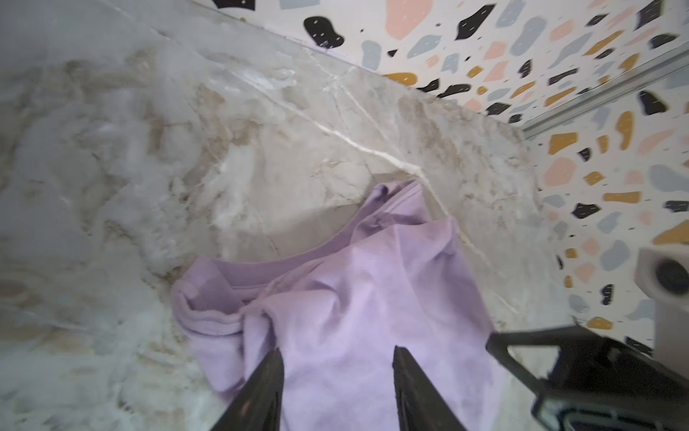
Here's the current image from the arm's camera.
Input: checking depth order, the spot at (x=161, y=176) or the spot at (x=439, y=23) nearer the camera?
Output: spot at (x=161, y=176)
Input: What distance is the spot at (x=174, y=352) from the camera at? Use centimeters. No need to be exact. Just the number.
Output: 14
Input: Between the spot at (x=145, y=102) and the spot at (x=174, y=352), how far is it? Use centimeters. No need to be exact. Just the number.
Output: 14
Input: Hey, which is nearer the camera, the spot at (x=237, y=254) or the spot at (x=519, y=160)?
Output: spot at (x=237, y=254)
